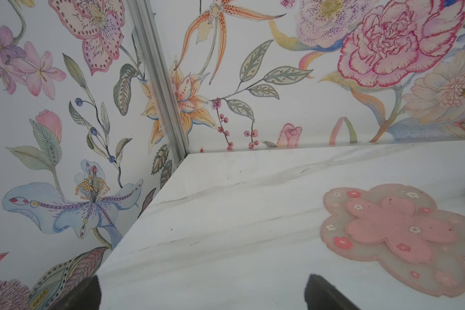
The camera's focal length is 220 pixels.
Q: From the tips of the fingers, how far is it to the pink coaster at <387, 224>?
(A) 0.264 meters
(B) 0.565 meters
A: (A) 0.264 meters
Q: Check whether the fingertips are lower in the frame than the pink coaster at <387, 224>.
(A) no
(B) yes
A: (B) yes
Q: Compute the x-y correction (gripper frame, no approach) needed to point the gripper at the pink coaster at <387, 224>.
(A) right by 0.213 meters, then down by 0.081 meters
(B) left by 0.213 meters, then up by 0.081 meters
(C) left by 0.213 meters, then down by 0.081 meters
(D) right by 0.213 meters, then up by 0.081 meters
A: (A) right by 0.213 meters, then down by 0.081 meters
